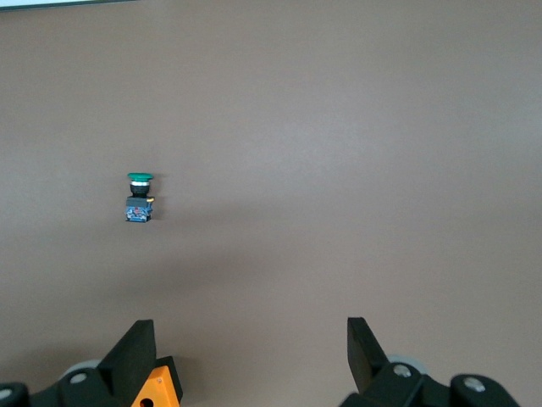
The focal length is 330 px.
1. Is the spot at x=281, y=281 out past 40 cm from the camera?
yes
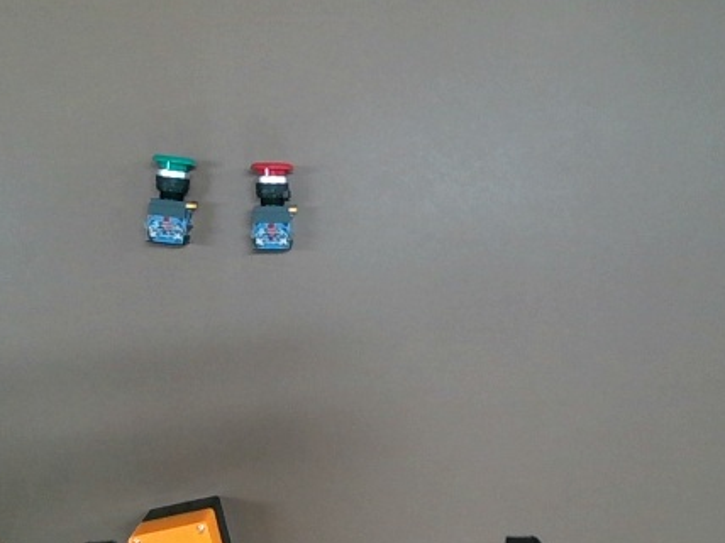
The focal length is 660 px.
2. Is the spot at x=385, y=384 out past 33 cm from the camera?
yes
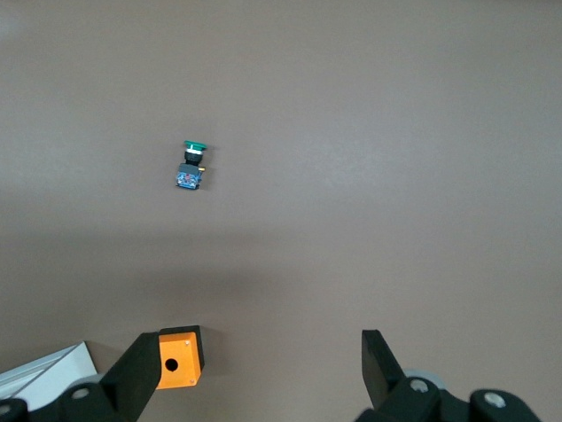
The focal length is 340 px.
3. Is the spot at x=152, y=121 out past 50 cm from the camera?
yes
